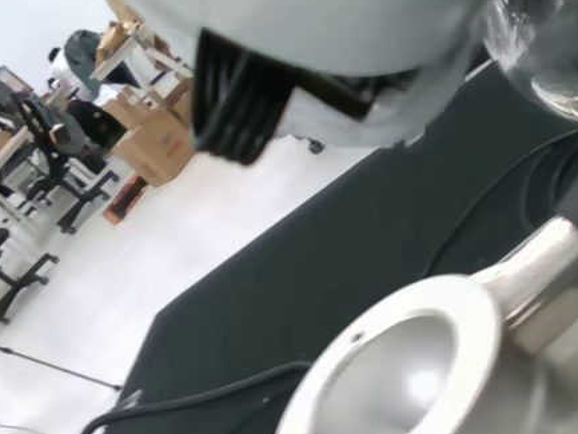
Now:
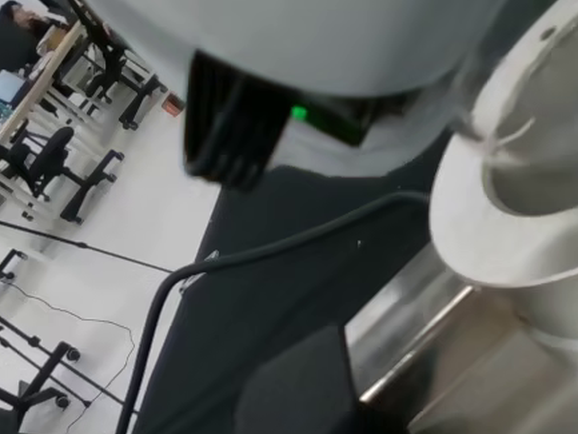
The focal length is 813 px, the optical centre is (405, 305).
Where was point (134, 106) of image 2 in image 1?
[74, 211]
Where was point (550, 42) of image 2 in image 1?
[357, 345]
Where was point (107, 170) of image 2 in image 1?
[40, 272]
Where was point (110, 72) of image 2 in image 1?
[52, 177]
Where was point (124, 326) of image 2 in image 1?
[42, 433]
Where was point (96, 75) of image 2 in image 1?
[38, 180]
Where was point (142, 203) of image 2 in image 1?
[73, 307]
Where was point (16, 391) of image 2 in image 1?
out of view
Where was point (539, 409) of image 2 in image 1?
out of view
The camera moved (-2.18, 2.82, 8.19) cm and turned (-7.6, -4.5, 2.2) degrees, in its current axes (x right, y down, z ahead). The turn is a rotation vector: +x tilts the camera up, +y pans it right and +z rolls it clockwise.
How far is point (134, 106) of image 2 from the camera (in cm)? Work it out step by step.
Match in image 1: (74, 211)
Lens distortion: small
Without the rotation = (74, 211) rotated by (7.6, 4.5, -2.2) degrees = (134, 115)
Disparity in y = 115 - 106 = 9 px, too small to triangulate
Depth by eye ≈ 553.7 cm
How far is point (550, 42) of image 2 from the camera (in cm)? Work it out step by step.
Match in image 1: (357, 345)
Lens distortion: small
Without the rotation = (357, 345) rotated by (7.6, 4.5, -2.2) degrees = (420, 238)
Disparity in y = 238 - 42 = 196 px
Pixels from centre = 238 - 305 = -67 px
Depth = (focal length * move down - pixels from centre * move ahead) / disparity = (813 * 2.82 - (-67) * 8.19) / 196 = (2292.66 - (-548.73)) / 196 = 2841.39 / 196 = 14.5 cm
